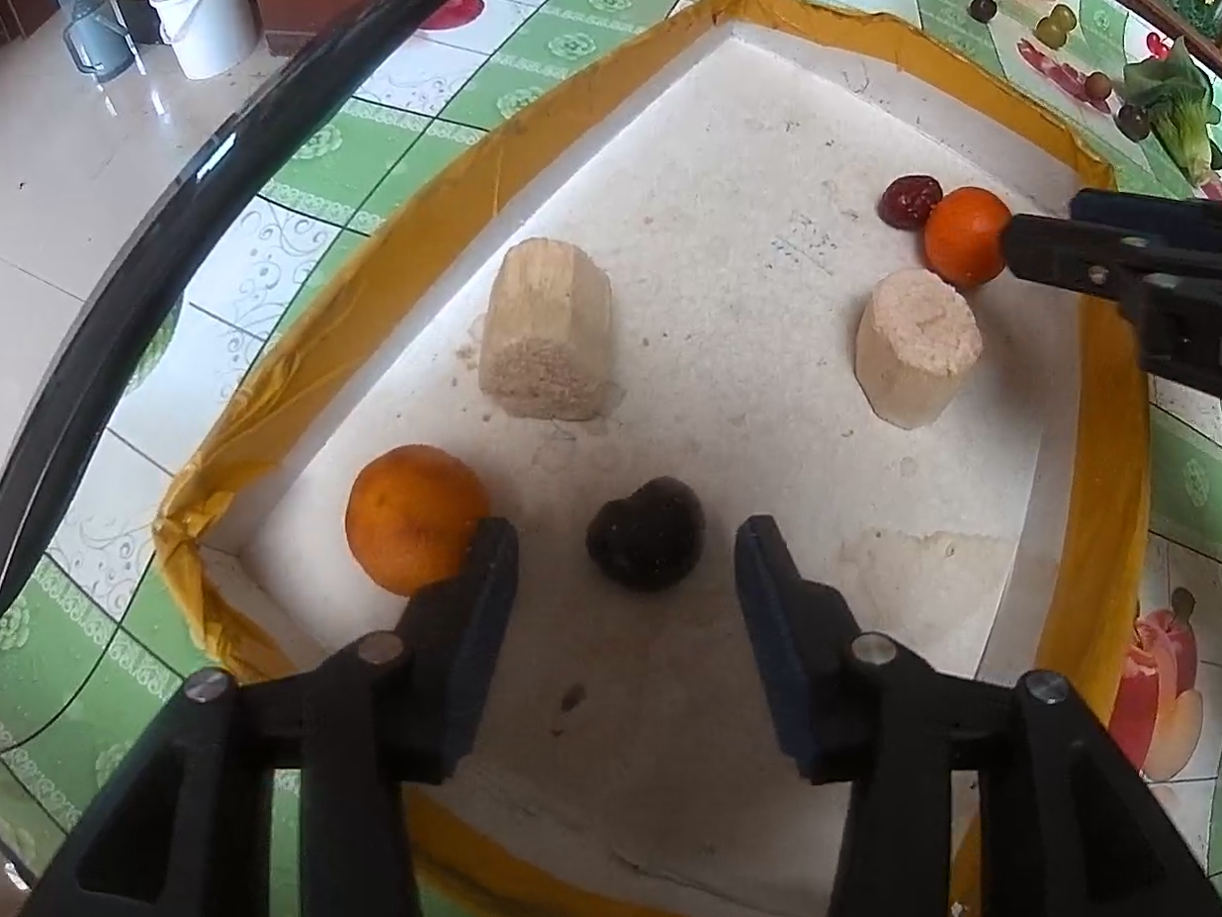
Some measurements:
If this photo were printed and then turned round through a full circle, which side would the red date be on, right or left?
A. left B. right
B
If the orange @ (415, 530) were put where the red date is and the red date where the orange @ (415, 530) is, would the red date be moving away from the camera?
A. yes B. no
B
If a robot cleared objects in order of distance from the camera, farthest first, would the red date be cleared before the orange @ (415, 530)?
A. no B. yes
B
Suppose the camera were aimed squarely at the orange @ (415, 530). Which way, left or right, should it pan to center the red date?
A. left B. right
B
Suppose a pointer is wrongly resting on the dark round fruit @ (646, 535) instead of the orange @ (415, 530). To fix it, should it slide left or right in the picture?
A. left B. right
A
